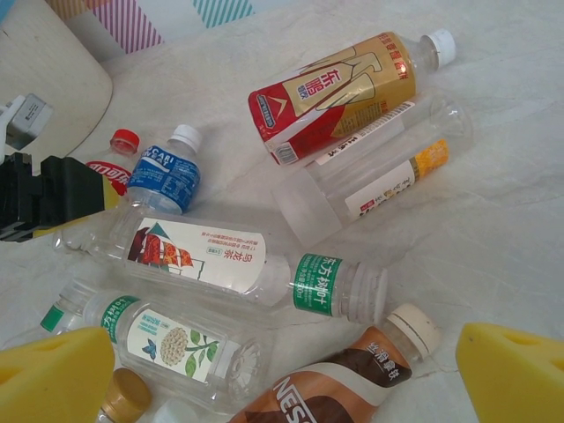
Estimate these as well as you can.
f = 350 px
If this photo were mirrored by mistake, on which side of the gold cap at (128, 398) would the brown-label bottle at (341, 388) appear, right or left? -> left
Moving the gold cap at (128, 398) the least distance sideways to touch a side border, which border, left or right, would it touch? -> left
